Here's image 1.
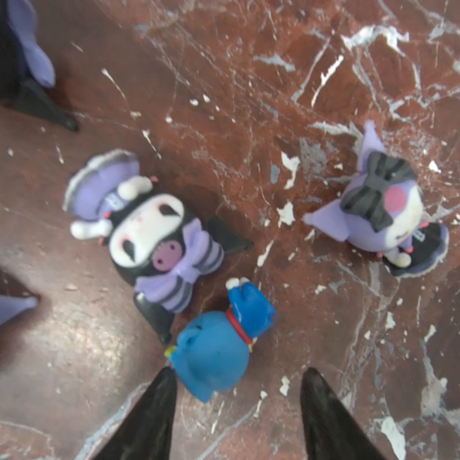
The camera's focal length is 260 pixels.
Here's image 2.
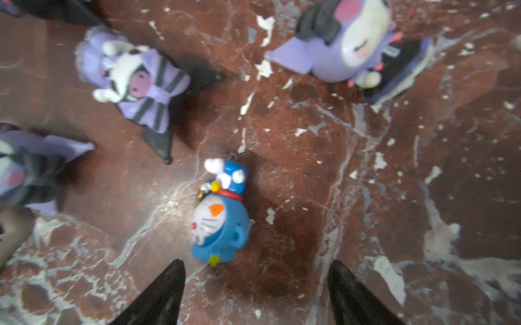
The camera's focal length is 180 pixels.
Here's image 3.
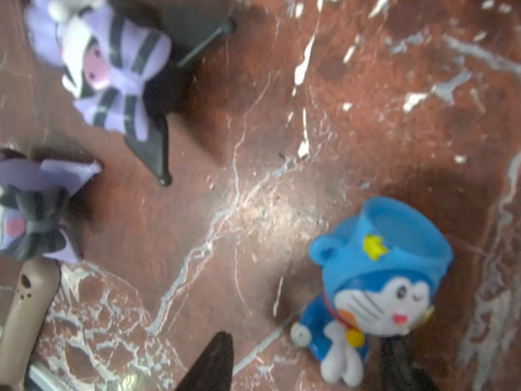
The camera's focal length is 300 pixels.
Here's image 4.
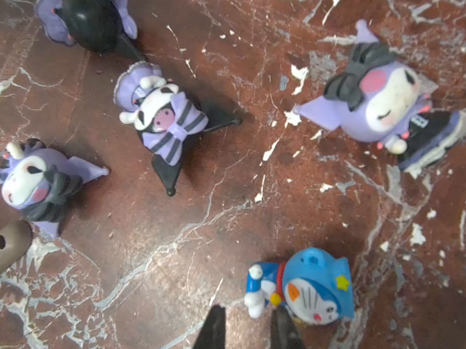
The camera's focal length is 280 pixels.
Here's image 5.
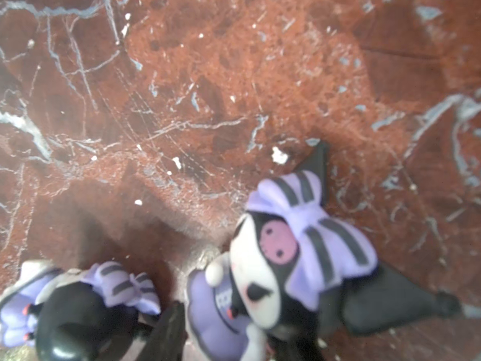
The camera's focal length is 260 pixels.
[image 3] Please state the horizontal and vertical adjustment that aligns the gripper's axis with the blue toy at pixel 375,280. 1.7 cm right, 3.8 cm up
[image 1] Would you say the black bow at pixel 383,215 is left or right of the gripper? Right
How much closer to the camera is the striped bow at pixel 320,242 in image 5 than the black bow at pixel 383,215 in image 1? 4.4 cm
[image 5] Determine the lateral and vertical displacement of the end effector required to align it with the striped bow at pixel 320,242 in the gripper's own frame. 2.3 cm right, 4.4 cm up
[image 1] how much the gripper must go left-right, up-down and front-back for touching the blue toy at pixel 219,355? 0.5 cm left, 0.3 cm up, 0.8 cm forward
